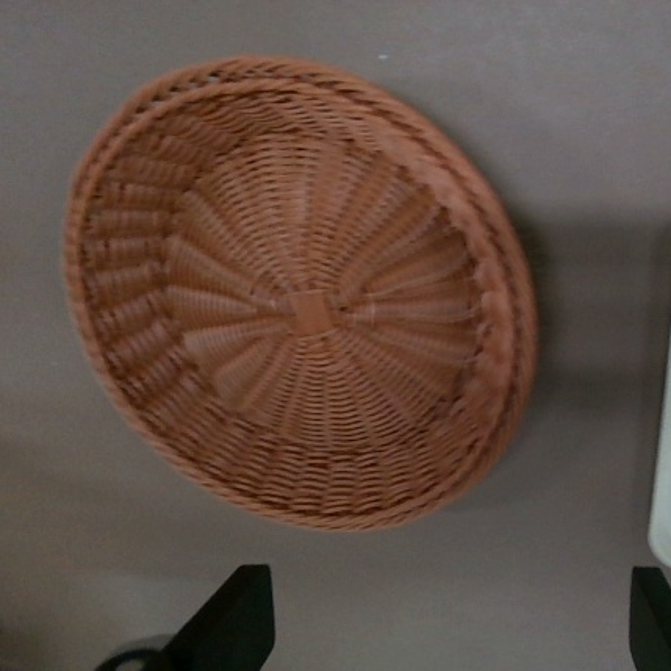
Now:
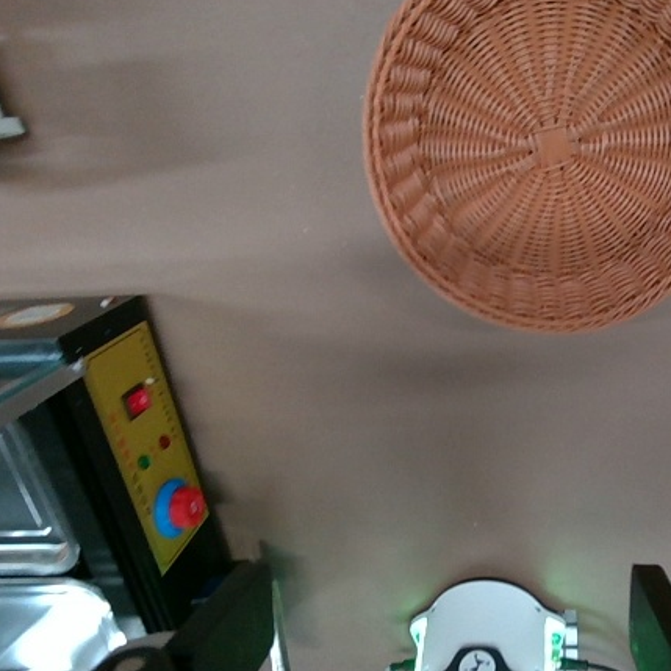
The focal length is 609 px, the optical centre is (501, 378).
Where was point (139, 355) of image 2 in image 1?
out of view
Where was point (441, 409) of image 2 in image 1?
[222, 571]
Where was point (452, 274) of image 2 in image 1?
[194, 447]
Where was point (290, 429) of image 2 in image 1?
[59, 568]
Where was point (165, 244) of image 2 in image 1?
out of view
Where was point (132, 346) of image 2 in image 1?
out of view
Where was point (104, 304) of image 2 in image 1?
out of view
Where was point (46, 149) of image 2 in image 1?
out of view
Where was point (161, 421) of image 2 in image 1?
out of view
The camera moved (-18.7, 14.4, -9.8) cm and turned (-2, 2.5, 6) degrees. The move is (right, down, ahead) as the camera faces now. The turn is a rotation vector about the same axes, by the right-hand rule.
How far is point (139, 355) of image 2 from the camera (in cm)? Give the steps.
In image 1: out of view, so can't triangulate
Depth by eye ≈ 56.7 cm
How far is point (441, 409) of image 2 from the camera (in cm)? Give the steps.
In image 1: (222, 571)
Lens distortion: small
Without the rotation = (222, 571) rotated by (2, -2.5, -6) degrees = (214, 581)
Parallax in x = 214 − 441 = -227 px
Pixels from centre = 214 − 501 = -287 px
Depth = (focal length × move right − pixels from centre × move ahead) ÷ parallax = (609 × (-18.7) − (-287) × (-9.8)) ÷ (-227) = (-11388.3 − 2812.6) ÷ (-227) = -14200.9 ÷ (-227) = 62.6 cm
